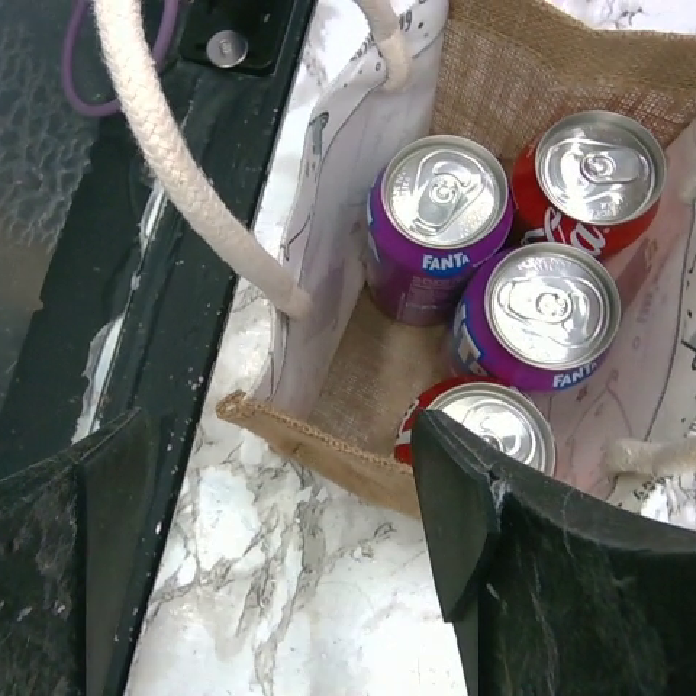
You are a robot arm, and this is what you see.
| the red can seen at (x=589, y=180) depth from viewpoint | 238 millimeters |
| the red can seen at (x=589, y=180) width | 60 millimeters |
